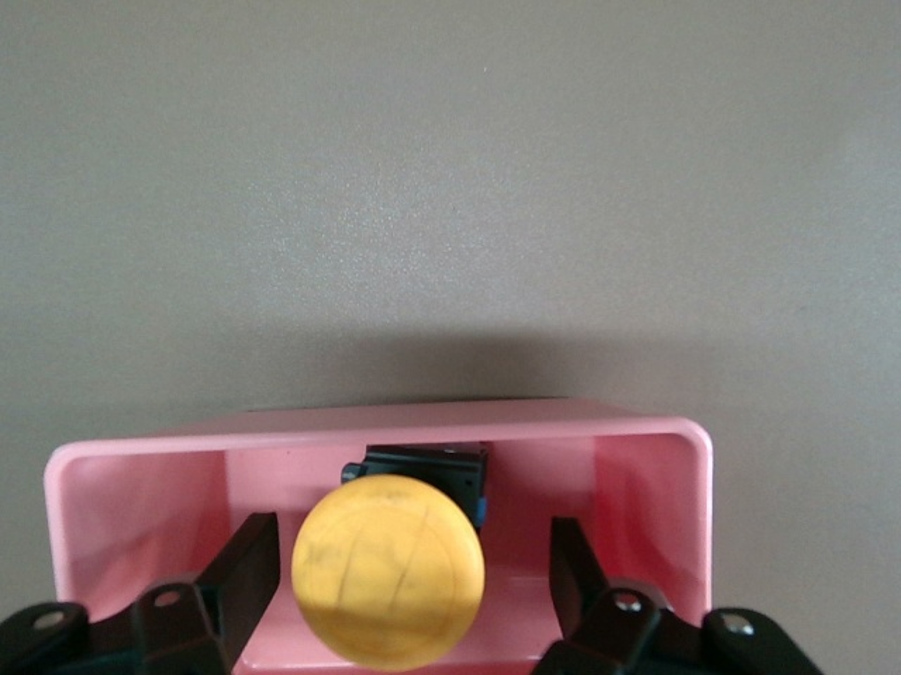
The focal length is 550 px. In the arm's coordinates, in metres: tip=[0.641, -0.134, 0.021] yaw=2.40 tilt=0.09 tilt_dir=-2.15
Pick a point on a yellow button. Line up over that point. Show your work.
Yellow button: at (386, 563)
Where the gripper would land: (418, 537)
Gap right in the picture ≈ -0.003 m
Gap up in the picture ≈ 0.016 m, ignoring height (the point only appears below the landing spot because of the viewpoint)
Picture right, in the arm's axes = (cos(yaw), sin(yaw)) = (cos(2.40), sin(2.40)) = (-0.737, 0.675)
Picture up, in the arm's axes = (-sin(yaw), cos(yaw)) = (-0.675, -0.737)
Move = gap right × picture right + gap up × picture up = -0.003 × (-0.737, 0.675) + 0.016 × (-0.675, -0.737) = (-0.009, -0.014) m
Goal = tip + move = (0.641, -0.134) + (-0.009, -0.014) = (0.632, -0.148) m
Distance to move = √((-0.009)² + (-0.014)²) = 0.017 m
Lined up before the move (within 0.02 m)? 0.017 < 0.02, so yes
